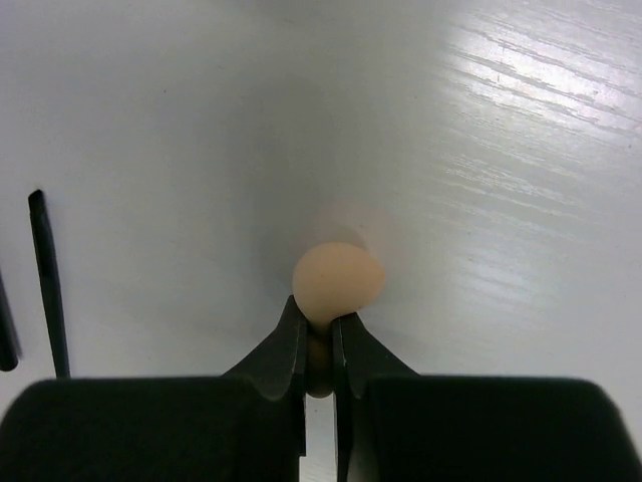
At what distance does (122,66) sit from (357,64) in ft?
0.24

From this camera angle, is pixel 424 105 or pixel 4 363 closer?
pixel 424 105

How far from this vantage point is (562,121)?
0.11 metres

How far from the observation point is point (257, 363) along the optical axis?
0.08 meters

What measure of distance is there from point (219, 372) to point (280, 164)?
10.7 centimetres

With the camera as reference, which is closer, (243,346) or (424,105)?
(424,105)

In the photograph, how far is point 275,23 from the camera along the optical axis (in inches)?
4.27

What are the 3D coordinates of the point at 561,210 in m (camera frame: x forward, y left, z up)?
(0.122, -0.073, 0.011)

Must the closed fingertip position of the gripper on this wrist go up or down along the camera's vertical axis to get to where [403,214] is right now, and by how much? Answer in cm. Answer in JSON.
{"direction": "up", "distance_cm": 3.2}

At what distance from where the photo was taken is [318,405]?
7.24 inches

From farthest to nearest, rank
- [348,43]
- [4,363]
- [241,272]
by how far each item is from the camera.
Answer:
1. [4,363]
2. [241,272]
3. [348,43]

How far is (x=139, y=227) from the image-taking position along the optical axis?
5.87 inches

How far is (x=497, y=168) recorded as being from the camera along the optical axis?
11.9 cm

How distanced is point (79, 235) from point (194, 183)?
58 mm

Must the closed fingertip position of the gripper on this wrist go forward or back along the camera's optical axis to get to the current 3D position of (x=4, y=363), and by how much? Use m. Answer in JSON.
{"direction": "forward", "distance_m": 0.045}

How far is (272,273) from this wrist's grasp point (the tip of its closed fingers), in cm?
2.2

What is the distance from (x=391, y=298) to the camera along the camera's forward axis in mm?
148

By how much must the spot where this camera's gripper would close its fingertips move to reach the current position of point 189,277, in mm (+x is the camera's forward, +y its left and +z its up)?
(9, 53, 9)

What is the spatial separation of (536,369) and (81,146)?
0.617 feet

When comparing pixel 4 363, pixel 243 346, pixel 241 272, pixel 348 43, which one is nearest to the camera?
pixel 348 43

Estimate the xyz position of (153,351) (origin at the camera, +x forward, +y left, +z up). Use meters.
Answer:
(0.183, 0.081, -0.049)

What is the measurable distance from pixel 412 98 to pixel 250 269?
0.08 m

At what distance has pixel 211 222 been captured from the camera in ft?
0.47

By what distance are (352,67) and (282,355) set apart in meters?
0.08

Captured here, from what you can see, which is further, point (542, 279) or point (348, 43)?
point (542, 279)

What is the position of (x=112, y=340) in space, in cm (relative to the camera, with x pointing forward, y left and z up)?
(18.3, 10.1, -4.4)

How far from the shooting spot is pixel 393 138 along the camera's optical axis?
119 millimetres
